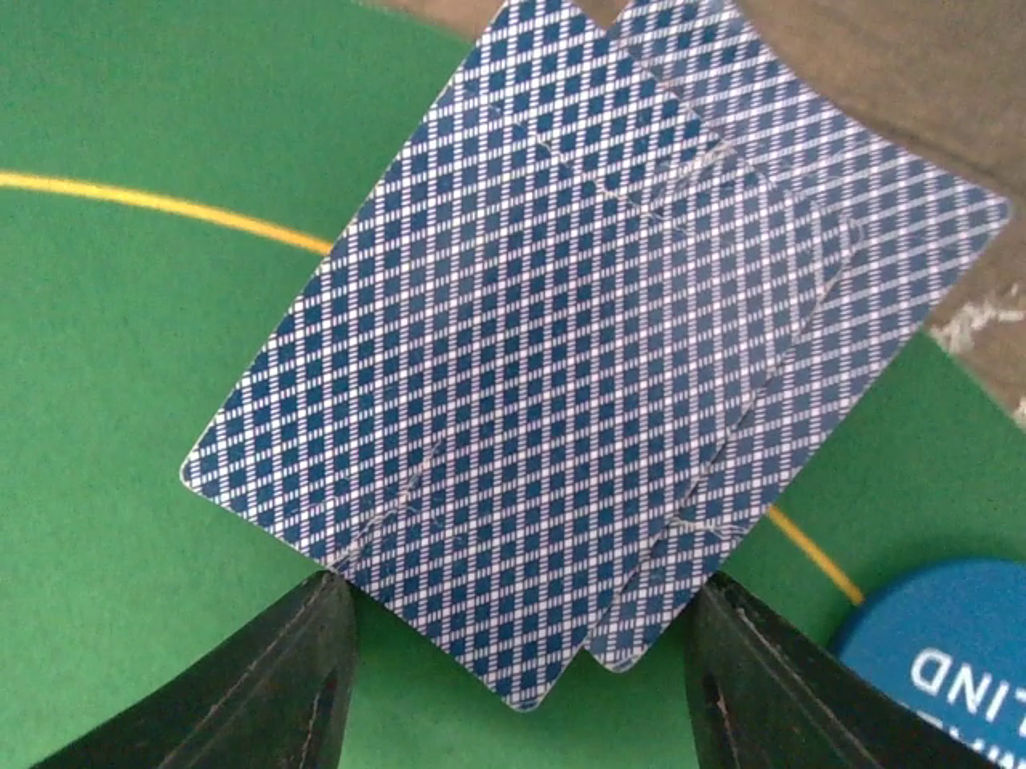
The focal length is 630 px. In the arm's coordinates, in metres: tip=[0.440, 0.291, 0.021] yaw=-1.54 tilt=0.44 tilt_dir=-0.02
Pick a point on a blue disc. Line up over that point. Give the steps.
Blue disc: at (938, 640)
Going straight down, the gripper lands at: (520, 610)
Offset right in the picture ≈ 0.063 m
Offset up in the picture ≈ -0.004 m
Picture right, in the arm's axes = (cos(yaw), sin(yaw)) = (cos(-1.54), sin(-1.54)) = (0.031, -1.000)
Picture up, in the arm's axes = (-sin(yaw), cos(yaw)) = (1.000, 0.031)
Move = offset right * picture right + offset up * picture up = 0.063 * (0.031, -1.000) + (-0.004) * (1.000, 0.031) = (-0.002, -0.063) m
Goal = tip + move = (0.440, 0.291) + (-0.002, -0.063) = (0.438, 0.228) m
Length of the move = sqrt((-0.002)^2 + (-0.063)^2) = 0.063 m
Lined up to begin with (within 0.02 m)? 0.063 >= 0.02, so no
